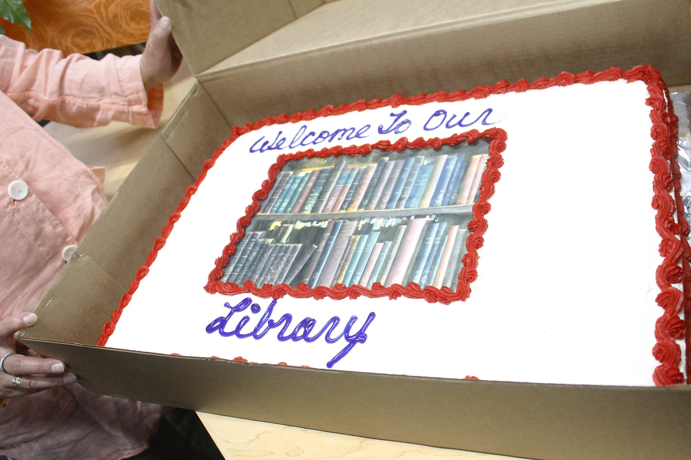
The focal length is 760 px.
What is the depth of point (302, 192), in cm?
90.2
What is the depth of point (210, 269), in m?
0.87
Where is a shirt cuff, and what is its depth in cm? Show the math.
Position in the image: (138, 95)
Opposite edges: (124, 56), (149, 127)
Apparent size = sqrt((149 - 124)**2 + (127 - 56)**2) = 75 px
True size ~ 10.8 cm
Depth = focal length * true size / apparent size = 760 * 10.8 / 75 = 109.4 cm
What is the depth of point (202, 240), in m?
0.91
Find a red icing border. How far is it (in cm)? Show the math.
Position in the image: (658, 168)
Opposite edges: (206, 164), (679, 205)
Apparent size = sqrt((679 - 206)**2 + (205 - 164)**2) = 475 px
True size ~ 45.2 cm
Depth = focal length * true size / apparent size = 760 * 45.2 / 475 = 72.3 cm
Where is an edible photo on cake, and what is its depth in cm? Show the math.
Position in the image: (365, 220)
Opposite edges: (228, 259), (479, 193)
Apparent size = sqrt((479 - 228)**2 + (259 - 193)**2) = 260 px
True size ~ 28.3 cm
Depth = focal length * true size / apparent size = 760 * 28.3 / 260 = 82.7 cm
